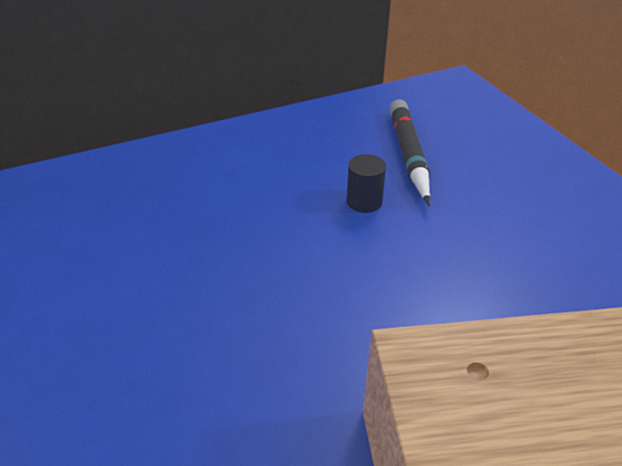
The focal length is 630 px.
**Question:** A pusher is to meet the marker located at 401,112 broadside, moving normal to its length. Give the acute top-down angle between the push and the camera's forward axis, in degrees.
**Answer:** 87

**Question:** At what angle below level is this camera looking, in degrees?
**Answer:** 41

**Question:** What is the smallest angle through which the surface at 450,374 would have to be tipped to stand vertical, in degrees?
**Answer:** 90

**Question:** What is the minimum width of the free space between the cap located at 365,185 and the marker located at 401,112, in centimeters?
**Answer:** 2.3

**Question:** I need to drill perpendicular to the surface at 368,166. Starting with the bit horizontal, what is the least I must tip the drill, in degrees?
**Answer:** 90

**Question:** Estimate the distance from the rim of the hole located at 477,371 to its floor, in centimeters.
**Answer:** 0.3

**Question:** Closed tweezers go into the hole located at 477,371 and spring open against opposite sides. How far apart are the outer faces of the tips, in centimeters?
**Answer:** 0.8

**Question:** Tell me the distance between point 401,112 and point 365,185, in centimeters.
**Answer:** 10.5

